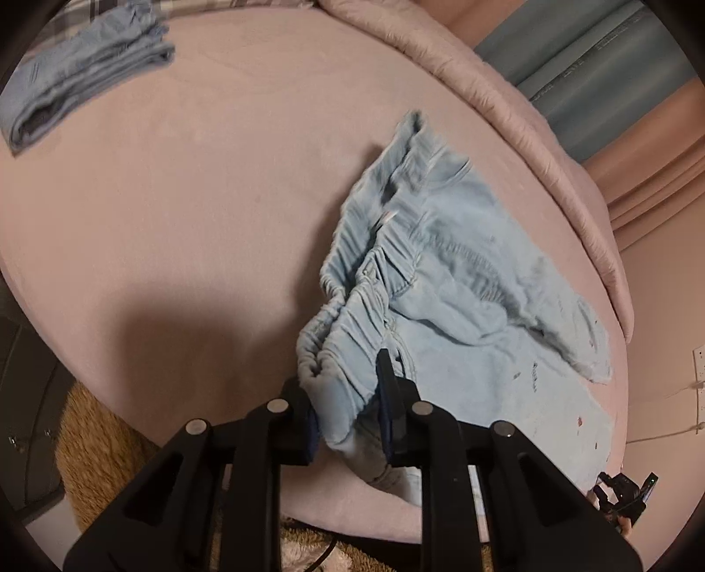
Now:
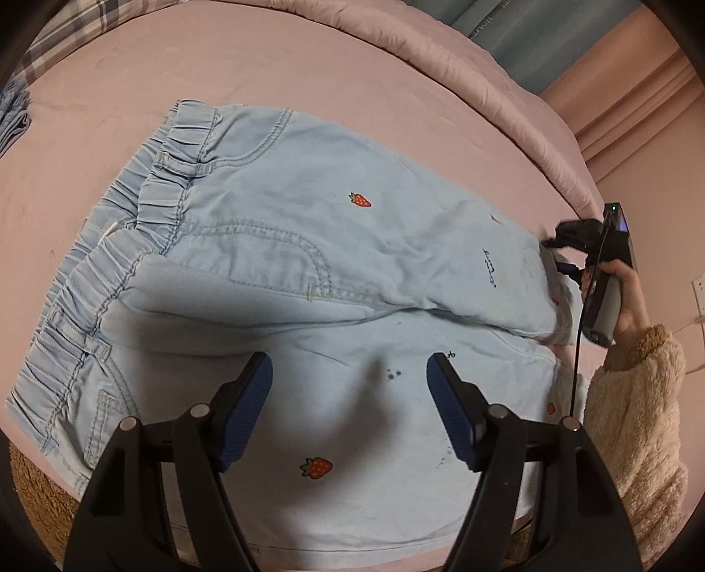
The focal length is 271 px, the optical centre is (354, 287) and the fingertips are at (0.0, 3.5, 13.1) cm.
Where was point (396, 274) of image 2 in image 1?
[524, 299]
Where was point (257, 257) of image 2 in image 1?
[463, 272]
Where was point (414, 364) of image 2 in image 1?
[526, 368]
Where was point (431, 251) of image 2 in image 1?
[541, 287]
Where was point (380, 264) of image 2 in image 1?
[518, 291]
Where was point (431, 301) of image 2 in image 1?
[536, 320]
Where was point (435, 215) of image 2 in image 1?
[531, 264]
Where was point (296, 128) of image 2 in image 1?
[468, 179]
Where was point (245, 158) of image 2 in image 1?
[436, 189]
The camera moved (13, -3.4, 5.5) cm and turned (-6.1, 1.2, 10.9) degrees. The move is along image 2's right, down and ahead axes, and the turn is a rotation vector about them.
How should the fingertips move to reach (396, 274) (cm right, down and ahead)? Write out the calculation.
Same point in image 1: (524, 299)
Lens distortion: too large to triangulate
Depth: about 18.2 cm
Right of the camera = (x - centre x) * depth / focal length = (396 - 354) * 18.2 / 271 = 2.8 cm
Down from the camera = (y - centre y) * depth / focal length = (274 - 287) * 18.2 / 271 = -0.9 cm
Offset = (right, down, depth) - fingertips = (2.8, -0.9, 18.2) - (0.0, 3.5, 13.1) = (2.8, -4.4, 5.1) cm
If I closed now, would that point be between the fingertips? no
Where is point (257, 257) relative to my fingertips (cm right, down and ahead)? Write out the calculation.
Same point in image 1: (463, 272)
Lens distortion: small
With the camera's turn undone = (463, 272) rotated by (6.1, -1.2, -10.9) degrees = (451, 223)
Shift in x = 451 - 257 = 194 px
Pixels from centre = 451 - 354 = 97 px
Depth = (focal length * move right - pixels from centre * move ahead) / shift = (271 * 13 - 97 * 5.5) / 194 = (3523 - 533.5) / 194 = 2989.5 / 194 = 15.4 cm
Right of the camera: about -5.8 cm
Down from the camera: about -1.8 cm
Offset = (right, down, depth) - fingertips = (-5.8, -1.8, 15.4) - (0.0, 3.5, 13.1) = (-5.8, -5.3, 2.3) cm
If I closed now, would that point be between the fingertips? no
